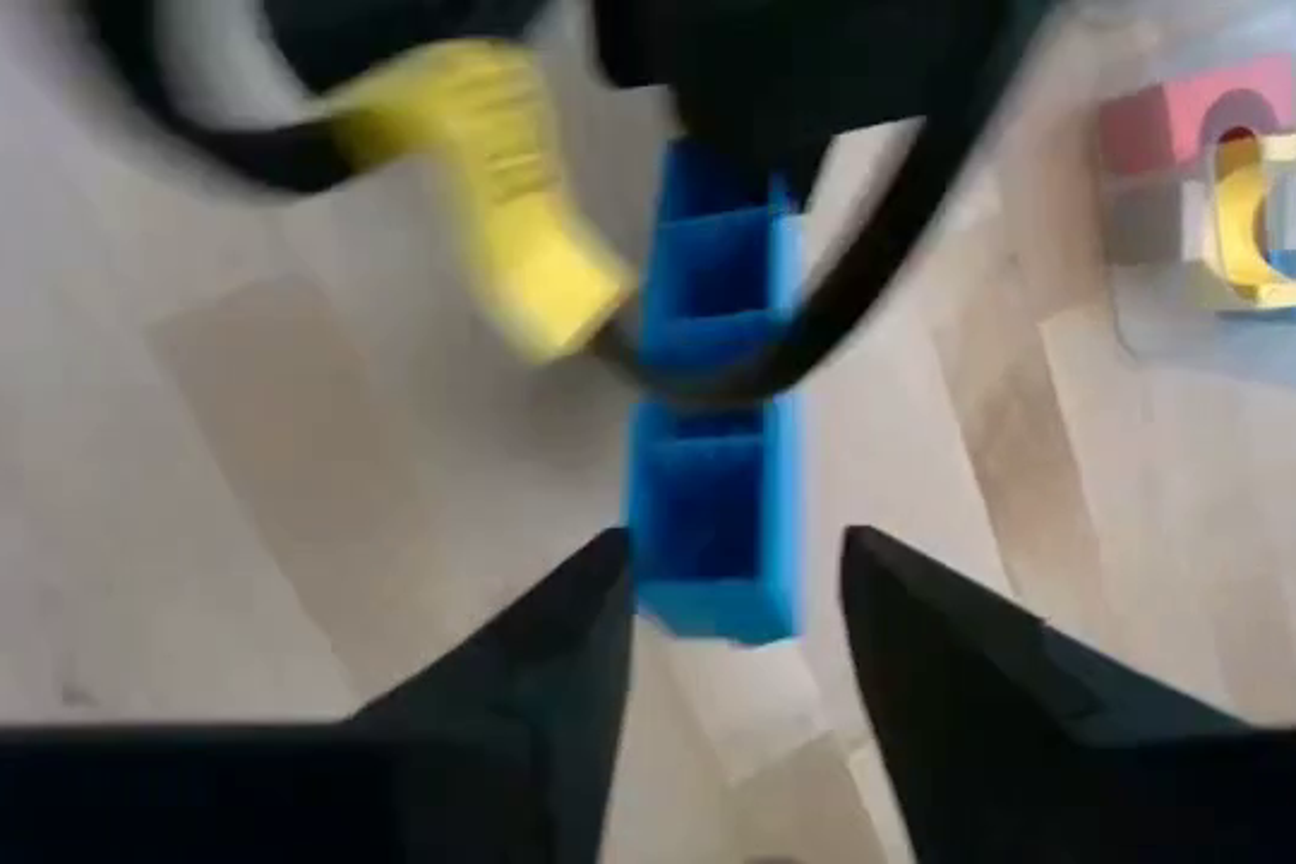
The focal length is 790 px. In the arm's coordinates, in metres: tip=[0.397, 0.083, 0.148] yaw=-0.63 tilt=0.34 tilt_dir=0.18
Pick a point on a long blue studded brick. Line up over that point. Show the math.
Long blue studded brick: pixel (716, 459)
Spot straight below the gripper: (595, 436)
Gap right in the image ≈ 0.011 m
Gap up in the image ≈ 0.007 m, after correcting for the viewing angle (in raw pixels, the point is below the landing spot)
Image right, in the arm's axes = (cos(yaw), sin(yaw)) = (cos(-0.63), sin(-0.63)) = (0.808, -0.589)
Image up, in the arm's axes = (-sin(yaw), cos(yaw)) = (0.589, 0.808)
Move = gap right × image right + gap up × image up = 0.011 × (0.808, -0.589) + 0.007 × (0.589, 0.808) = (0.013, -0.001) m
Goal = tip + move = (0.397, 0.083) + (0.013, -0.001) = (0.410, 0.082) m
Distance to move = √(0.013² + (-0.001)²) = 0.013 m
Lined up before moving (within 0.02 m)? 0.013 < 0.02, so yes
